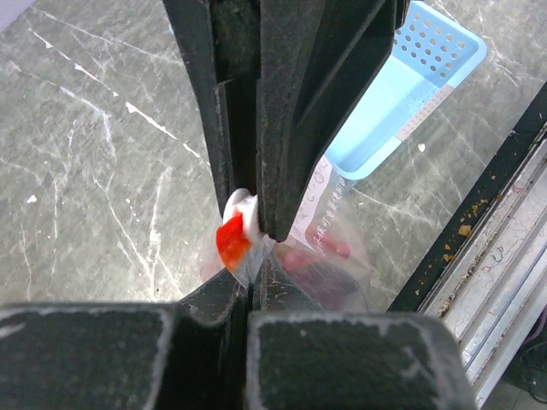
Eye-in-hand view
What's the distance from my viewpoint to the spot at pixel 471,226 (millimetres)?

The depth of the spot at pixel 471,226 is 383 mm.

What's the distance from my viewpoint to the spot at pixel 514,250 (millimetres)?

The depth of the spot at pixel 514,250 is 356 mm.

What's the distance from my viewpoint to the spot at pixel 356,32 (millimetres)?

The depth of the spot at pixel 356,32 is 91 mm.

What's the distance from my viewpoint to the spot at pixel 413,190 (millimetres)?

The depth of the spot at pixel 413,190 is 387 mm.

